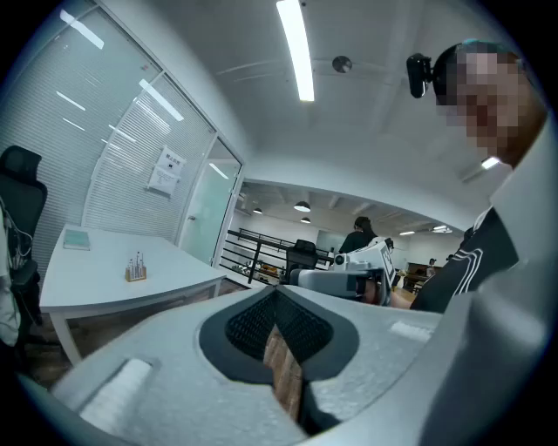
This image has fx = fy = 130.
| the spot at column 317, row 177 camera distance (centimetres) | 240 |
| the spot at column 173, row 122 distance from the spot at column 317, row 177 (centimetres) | 239 |
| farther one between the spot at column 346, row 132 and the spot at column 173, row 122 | spot at column 346, row 132 |
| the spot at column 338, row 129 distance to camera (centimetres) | 241 |
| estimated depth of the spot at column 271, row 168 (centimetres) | 265 |
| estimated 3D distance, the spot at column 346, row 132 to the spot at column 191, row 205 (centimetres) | 340 |
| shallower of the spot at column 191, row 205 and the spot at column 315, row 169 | spot at column 191, row 205 |
